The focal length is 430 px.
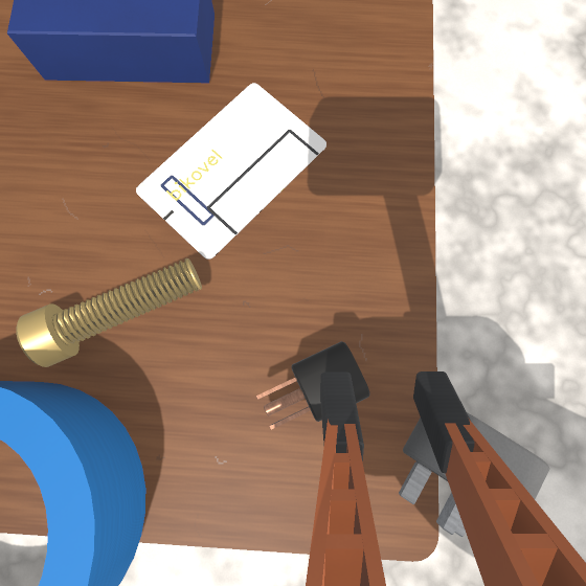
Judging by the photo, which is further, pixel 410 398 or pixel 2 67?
pixel 2 67

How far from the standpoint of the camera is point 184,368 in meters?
0.20

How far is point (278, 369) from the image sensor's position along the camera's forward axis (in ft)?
0.64

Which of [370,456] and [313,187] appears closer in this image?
[370,456]

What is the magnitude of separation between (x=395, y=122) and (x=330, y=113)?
34mm

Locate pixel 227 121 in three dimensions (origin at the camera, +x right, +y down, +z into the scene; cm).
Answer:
(-3.4, -8.9, 22.2)

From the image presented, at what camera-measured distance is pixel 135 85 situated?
0.23 m

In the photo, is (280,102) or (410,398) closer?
(410,398)

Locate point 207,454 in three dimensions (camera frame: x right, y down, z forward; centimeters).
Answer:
(-3.7, 7.1, 18.8)

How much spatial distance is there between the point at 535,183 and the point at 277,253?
0.13 meters

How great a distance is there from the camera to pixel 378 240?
209 mm

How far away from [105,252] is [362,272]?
0.410ft

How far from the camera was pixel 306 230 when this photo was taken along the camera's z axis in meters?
0.21

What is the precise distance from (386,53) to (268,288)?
0.14 m

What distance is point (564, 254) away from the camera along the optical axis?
207mm

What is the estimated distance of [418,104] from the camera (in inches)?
8.86

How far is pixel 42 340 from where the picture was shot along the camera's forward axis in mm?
175

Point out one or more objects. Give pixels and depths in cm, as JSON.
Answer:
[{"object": "box", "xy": [115, 39], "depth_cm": 20.0}, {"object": "plug", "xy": [311, 382], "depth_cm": 16.4}, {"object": "card", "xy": [230, 170], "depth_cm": 21.7}, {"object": "bolt", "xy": [65, 329], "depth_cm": 18.2}]
